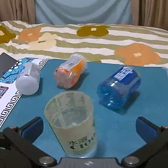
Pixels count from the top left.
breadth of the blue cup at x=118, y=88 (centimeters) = 5.6
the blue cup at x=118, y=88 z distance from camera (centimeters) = 26.7
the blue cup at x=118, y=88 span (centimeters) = 10.2
